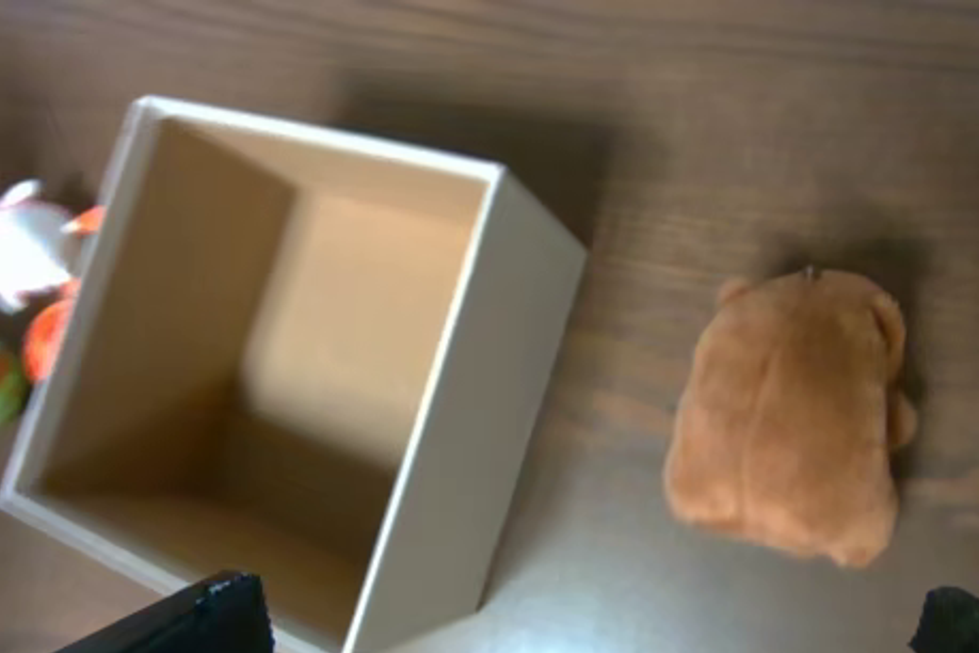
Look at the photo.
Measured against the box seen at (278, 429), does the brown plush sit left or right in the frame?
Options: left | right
right
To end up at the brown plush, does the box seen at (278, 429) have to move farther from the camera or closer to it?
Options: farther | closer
closer
